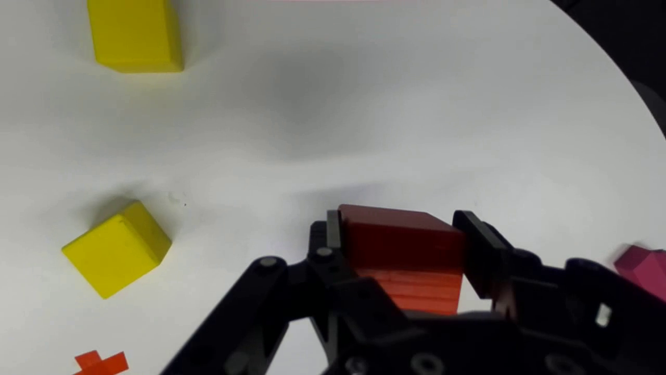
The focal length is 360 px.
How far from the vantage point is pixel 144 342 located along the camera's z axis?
332mm

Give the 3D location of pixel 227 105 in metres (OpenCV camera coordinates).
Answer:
(-0.089, -0.072, 0.317)

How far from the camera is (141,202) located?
31.3 centimetres

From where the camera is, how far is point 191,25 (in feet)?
0.99

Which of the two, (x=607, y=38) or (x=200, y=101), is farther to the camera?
(x=607, y=38)

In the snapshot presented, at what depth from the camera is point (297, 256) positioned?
1.154 ft

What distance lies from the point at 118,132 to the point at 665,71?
1.82 metres

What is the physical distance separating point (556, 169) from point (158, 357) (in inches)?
18.20

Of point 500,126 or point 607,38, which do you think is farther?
point 607,38

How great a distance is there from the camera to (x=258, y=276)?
0.11 metres

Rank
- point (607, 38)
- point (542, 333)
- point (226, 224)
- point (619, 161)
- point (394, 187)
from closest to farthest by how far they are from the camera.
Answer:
point (542, 333)
point (226, 224)
point (394, 187)
point (619, 161)
point (607, 38)

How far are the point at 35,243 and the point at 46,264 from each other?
2.0 centimetres

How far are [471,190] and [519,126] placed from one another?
0.09 metres

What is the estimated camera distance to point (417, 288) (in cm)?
14.7

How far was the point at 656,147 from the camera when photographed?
16.97 inches

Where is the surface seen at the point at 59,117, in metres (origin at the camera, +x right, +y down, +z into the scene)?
(-0.218, -0.056, 0.290)

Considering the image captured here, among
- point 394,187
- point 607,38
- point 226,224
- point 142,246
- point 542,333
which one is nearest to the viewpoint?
point 542,333

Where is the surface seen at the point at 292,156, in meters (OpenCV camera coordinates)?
(-0.033, -0.029, 0.336)

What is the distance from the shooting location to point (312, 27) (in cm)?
32.2

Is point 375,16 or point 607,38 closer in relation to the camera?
point 375,16

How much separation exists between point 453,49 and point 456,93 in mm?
42

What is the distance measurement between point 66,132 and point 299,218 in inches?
8.23

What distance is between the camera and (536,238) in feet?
1.36
